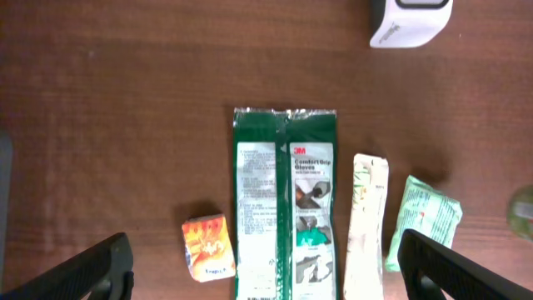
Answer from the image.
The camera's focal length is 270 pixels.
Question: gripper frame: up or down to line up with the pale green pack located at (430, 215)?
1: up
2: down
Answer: 2

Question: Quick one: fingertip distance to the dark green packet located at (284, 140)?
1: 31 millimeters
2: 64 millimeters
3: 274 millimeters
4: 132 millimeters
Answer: 3

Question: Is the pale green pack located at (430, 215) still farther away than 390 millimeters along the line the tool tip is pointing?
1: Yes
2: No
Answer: 2

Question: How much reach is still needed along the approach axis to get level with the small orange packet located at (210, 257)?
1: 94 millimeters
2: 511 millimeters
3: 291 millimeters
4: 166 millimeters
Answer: 4

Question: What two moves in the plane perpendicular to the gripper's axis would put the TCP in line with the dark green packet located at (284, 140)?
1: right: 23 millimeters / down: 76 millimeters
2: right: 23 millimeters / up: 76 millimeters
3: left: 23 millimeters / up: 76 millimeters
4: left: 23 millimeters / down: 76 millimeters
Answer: 1

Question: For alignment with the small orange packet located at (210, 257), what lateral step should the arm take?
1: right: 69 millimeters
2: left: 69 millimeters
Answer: 2

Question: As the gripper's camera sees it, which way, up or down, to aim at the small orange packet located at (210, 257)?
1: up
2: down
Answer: 2

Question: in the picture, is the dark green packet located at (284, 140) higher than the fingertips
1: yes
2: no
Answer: 1

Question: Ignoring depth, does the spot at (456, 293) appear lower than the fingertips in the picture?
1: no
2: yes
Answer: 2

